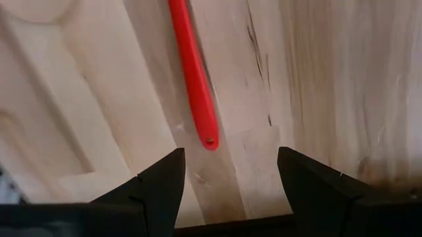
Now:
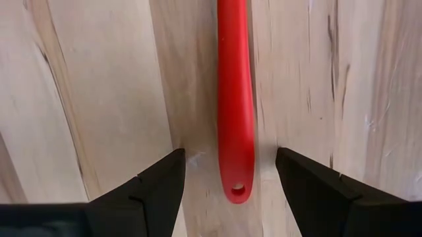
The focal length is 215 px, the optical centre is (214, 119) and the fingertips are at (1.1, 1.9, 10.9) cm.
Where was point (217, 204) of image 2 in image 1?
[201, 152]
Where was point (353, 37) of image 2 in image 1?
[266, 36]
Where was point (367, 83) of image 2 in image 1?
[282, 64]
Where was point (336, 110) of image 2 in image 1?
[265, 85]
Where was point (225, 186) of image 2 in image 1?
[202, 141]
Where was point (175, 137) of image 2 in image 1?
[166, 114]
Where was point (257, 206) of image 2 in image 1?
[226, 149]
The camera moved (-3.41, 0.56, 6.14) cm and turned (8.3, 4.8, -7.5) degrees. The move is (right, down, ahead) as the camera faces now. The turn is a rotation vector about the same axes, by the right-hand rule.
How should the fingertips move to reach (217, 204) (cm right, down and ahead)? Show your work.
Same point in image 1: (201, 152)
Lens distortion: small
With the camera's turn undone = (201, 152) rotated by (-8.3, -4.8, 7.5) degrees = (176, 182)
Shift in x = 176 − 217 = -41 px
Pixels from centre = 176 − 214 = -38 px
Depth = (focal length × move right − pixels from centre × move ahead) ÷ shift = (215 × (-3.41) − (-38) × 6.14) ÷ (-41) = (-733.15 − (-233.32)) ÷ (-41) = -499.83 ÷ (-41) = 12.2 cm
Right of the camera = (x − centre x) × depth ÷ focal length = (217 − 214) × 12.2 ÷ 215 = 0.2 cm
Down from the camera = (y − centre y) × depth ÷ focal length = (204 − 119) × 12.2 ÷ 215 = 4.8 cm
From the fingertips = (right, down, depth) − fingertips = (0.2, 4.8, 12.2) − (1.1, 1.9, 10.9) = (-0.9, 2.9, 1.3) cm
If I closed now, would that point be between the fingertips? no
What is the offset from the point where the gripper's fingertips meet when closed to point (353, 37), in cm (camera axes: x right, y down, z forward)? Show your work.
Same point in image 1: (266, 36)
Lens distortion: small
With the camera's turn undone = (266, 36) rotated by (-8.3, -4.8, 7.5) degrees = (253, 77)
Shift in x = 253 − 353 = -100 px
Pixels from centre = 253 − 214 = 39 px
Depth = (focal length × move right − pixels from centre × move ahead) ÷ shift = (215 × (-3.41) − 39 × 6.14) ÷ (-100) = (-733.15 − 239.46) ÷ (-100) = -972.61 ÷ (-100) = 9.7 cm
Right of the camera = (x − centre x) × depth ÷ focal length = (353 − 214) × 9.7 ÷ 215 = 6.3 cm
Down from the camera = (y − centre y) × depth ÷ focal length = (37 − 119) × 9.7 ÷ 215 = -3.7 cm
From the fingertips = (right, down, depth) − fingertips = (6.3, -3.7, 9.7) − (1.1, 1.9, 10.9) = (5.2, -5.6, -1.2) cm
If I closed now, would that point be between the fingertips? no
